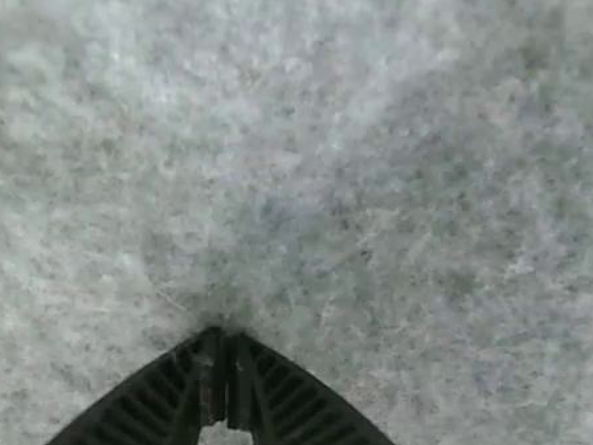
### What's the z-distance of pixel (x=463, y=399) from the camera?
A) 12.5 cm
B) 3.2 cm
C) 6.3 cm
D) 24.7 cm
A

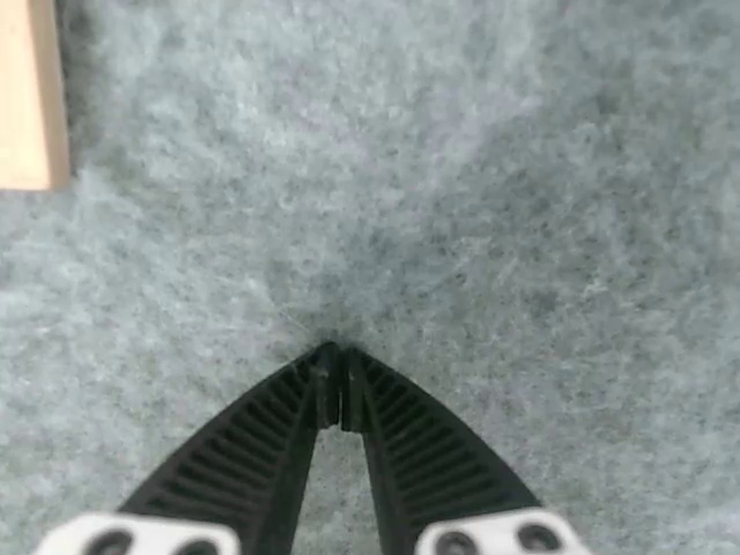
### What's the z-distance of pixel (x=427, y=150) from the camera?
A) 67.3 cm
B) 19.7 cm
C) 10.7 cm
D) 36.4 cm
C

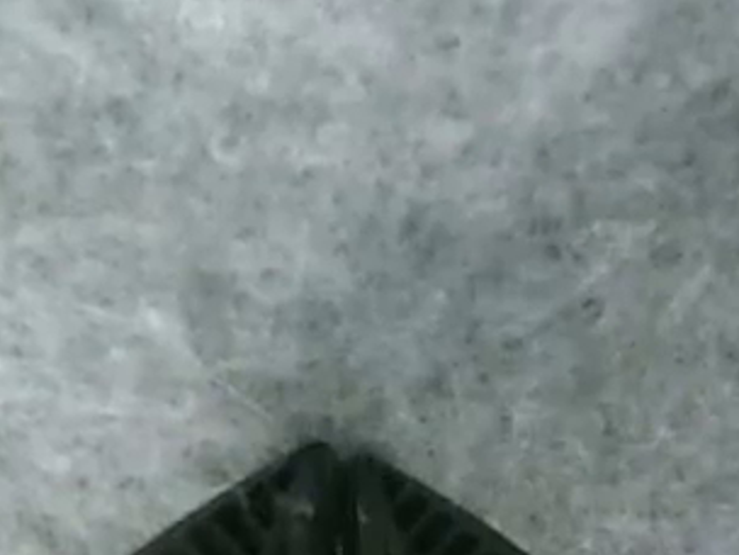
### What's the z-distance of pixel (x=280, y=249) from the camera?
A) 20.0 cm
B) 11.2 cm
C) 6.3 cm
B

